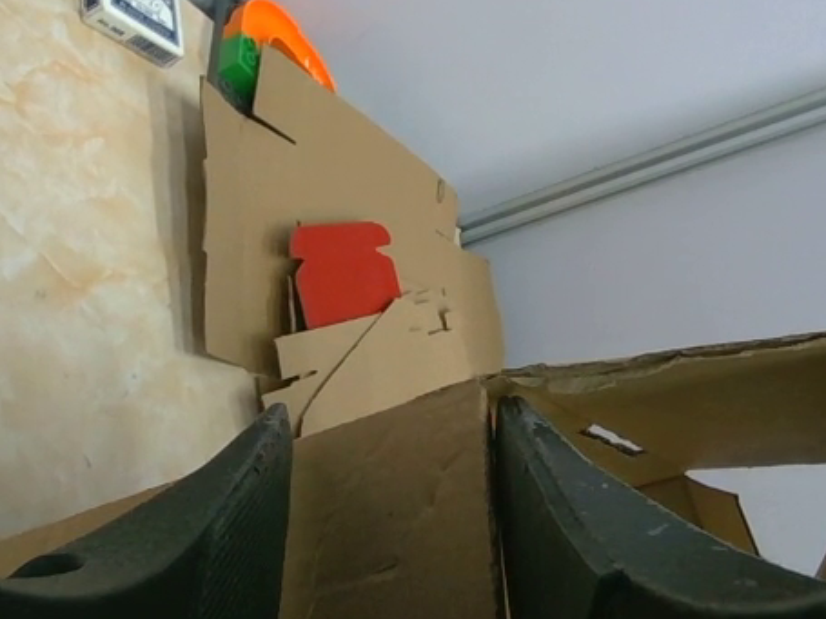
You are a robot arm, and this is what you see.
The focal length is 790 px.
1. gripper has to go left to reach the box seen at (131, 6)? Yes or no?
yes
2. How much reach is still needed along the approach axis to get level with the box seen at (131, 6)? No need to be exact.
36 cm
